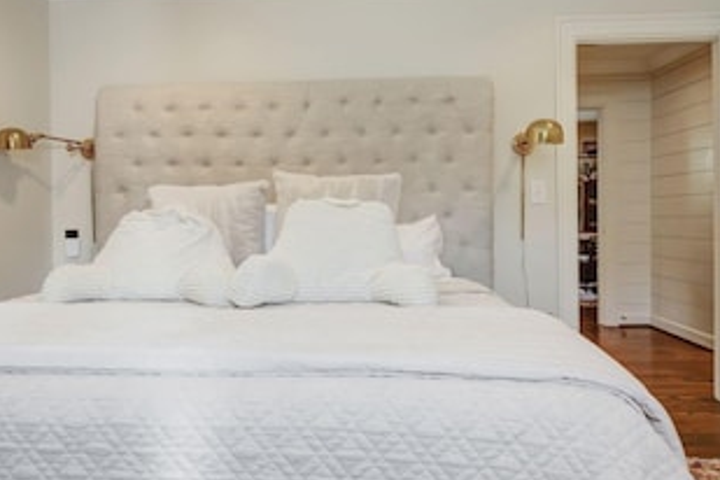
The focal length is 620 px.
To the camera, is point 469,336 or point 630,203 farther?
point 630,203

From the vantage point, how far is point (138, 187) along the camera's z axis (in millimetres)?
3215

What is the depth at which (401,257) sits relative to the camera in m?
2.37

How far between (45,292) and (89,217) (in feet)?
4.54

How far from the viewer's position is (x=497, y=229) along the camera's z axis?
3299 mm

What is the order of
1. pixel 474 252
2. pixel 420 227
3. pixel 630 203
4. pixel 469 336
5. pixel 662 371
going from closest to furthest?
pixel 469 336 < pixel 420 227 < pixel 474 252 < pixel 662 371 < pixel 630 203

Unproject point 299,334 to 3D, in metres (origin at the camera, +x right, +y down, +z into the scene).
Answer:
(-0.15, 0.22, 1.45)

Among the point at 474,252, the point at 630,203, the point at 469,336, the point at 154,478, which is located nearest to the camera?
the point at 154,478

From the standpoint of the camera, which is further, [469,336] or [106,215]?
[106,215]

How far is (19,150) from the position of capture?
2.93m

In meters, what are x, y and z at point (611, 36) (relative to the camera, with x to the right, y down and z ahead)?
(1.29, -1.06, 3.22)

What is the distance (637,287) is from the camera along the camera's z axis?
222 inches

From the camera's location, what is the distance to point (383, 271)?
2104mm

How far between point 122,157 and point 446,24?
1849 mm

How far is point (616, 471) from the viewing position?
1129mm

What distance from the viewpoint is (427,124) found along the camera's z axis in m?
3.15

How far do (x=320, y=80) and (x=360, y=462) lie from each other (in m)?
2.41

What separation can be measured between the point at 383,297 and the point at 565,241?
159 centimetres

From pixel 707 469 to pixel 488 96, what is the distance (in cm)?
187

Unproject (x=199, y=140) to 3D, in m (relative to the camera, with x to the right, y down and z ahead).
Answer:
(-0.85, -0.52, 3.18)

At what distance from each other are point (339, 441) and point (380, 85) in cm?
231

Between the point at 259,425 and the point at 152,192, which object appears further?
the point at 152,192

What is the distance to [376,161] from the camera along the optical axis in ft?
10.3
